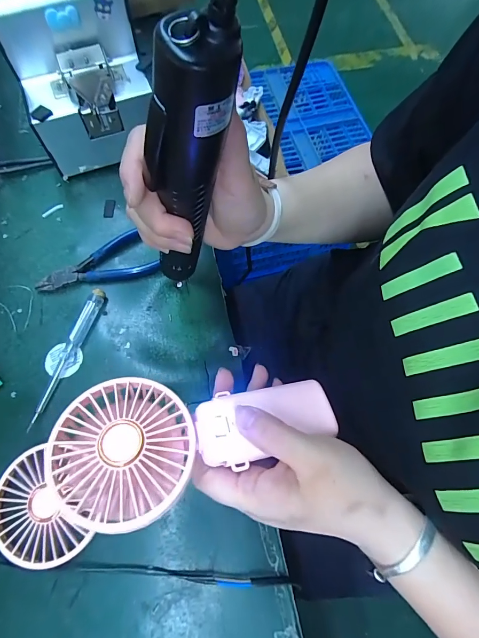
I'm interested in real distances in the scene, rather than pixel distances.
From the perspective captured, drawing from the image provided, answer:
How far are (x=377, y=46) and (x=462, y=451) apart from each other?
78.86 inches

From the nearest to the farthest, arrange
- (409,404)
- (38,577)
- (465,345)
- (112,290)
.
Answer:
(465,345) < (409,404) < (38,577) < (112,290)

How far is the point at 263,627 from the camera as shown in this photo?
0.885 feet

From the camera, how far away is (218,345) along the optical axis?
340 millimetres

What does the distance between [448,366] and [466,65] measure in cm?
19.1

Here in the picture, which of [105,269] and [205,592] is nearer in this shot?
[205,592]

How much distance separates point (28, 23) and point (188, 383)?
35.3cm

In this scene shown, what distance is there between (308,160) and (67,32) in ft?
2.236

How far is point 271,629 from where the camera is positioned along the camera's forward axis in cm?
27.0

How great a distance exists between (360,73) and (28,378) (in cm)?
195.4

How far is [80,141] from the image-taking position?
34.7 cm

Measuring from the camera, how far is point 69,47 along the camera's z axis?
314 millimetres

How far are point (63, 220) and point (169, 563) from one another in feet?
1.139

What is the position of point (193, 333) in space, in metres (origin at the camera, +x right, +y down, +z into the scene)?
(-0.048, 0.014, 0.344)

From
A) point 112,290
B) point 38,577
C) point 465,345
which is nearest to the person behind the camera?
point 465,345

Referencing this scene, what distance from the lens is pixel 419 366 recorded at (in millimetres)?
227

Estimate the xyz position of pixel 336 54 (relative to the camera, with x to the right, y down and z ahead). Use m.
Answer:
(0.428, -1.184, 1.530)

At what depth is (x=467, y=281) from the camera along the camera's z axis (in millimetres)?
206

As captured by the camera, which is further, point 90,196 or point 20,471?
point 90,196

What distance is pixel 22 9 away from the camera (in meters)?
0.275

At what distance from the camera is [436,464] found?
0.214 m

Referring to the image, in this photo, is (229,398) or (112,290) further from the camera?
(112,290)

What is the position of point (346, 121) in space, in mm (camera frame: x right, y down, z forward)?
(278, -520, 910)
